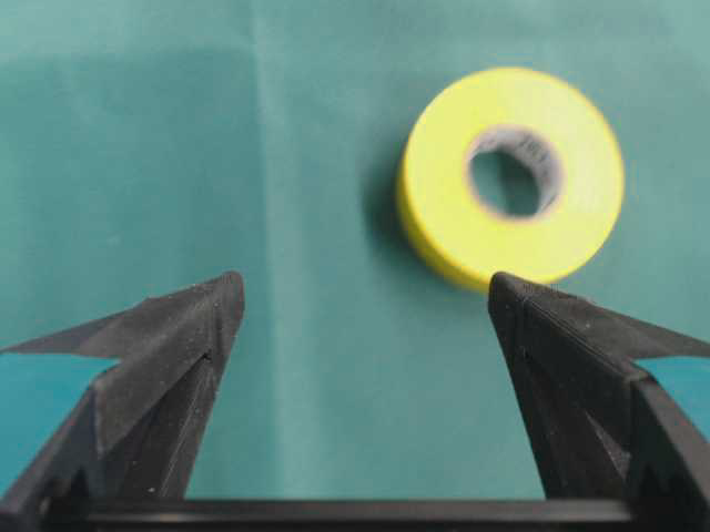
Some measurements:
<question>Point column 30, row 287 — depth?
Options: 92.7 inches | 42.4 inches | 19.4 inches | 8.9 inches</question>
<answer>8.9 inches</answer>
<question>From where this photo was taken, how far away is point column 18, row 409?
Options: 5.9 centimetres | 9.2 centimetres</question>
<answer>9.2 centimetres</answer>
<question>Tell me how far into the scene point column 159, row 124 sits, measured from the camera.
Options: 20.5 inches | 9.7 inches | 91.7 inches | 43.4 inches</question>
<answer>9.7 inches</answer>
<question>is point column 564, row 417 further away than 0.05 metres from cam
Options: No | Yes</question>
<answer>Yes</answer>
